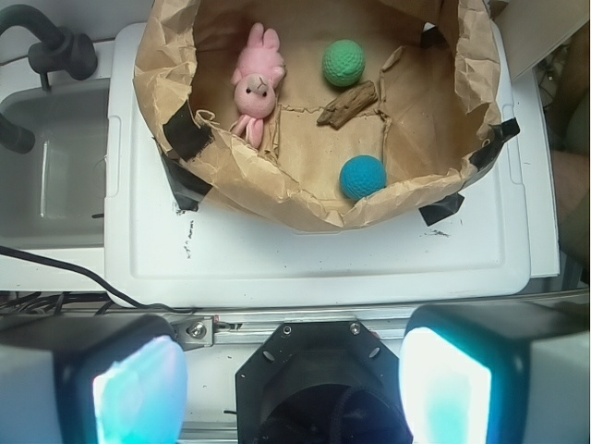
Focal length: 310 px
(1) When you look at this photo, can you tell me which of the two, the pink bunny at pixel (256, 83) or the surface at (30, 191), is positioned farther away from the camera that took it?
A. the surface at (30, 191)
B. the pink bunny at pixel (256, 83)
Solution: A
